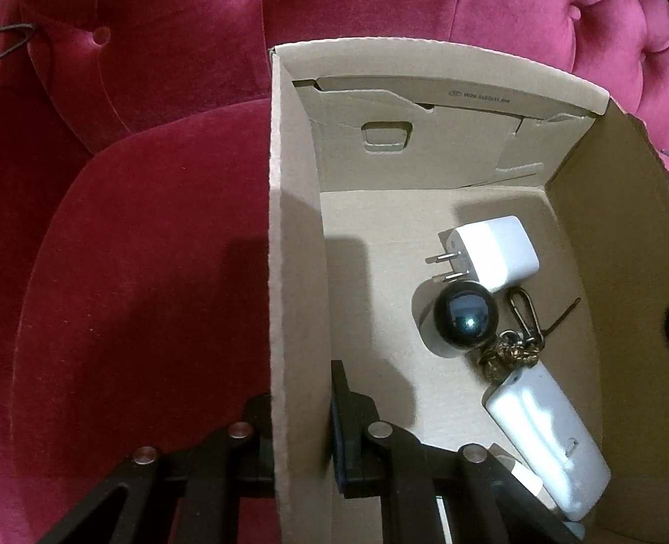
> Going by depth from the camera, is the open cardboard box seen at x=296, y=245 the nearer one relative to the white plug charger seen at x=497, y=253? Yes or no?
yes
> Going by depth from the camera, is the tufted red velvet armchair seen at x=135, y=245 the nearer one relative to the long white power bank seen at x=547, y=441? Yes or no?
no
> Going by depth from the camera, is the shiny black ball seen at x=465, y=318 the nearer one relative to the spot at pixel x=47, y=307? Yes or no?
yes
> Going by depth from the camera, is the clip seen at x=517, y=346 the nearer one relative to the spot at pixel x=190, y=96? Yes or no?
yes
